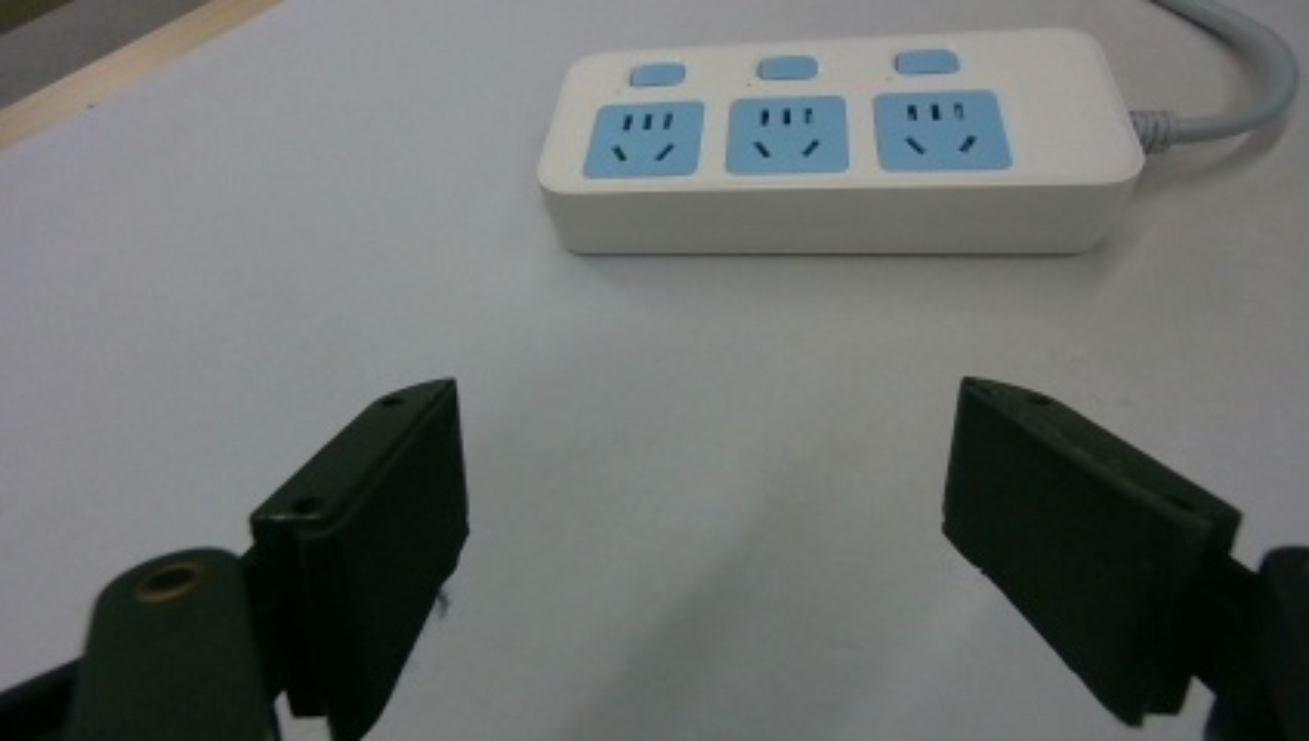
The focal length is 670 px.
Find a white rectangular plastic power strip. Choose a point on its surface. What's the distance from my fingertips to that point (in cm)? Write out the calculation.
Where the fingertips would meet: pixel (711, 415), depth ≈ 11.4 cm
White rectangular plastic power strip: pixel (943, 143), depth ≈ 18.7 cm
Ahead = object depth - fingertip depth = 18.7 - 11.4 = 7.3 cm
Right of the fingertips ≈ 7.1 cm
Down from the fingertips ≈ -7.1 cm
Straight-line distance = √(ahead² + right² + down²) = √(7.3² + 7.1² + (-7.1)²) = 12.4 cm
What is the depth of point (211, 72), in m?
0.318
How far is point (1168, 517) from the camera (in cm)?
6.5
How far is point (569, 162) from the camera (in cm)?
20.2
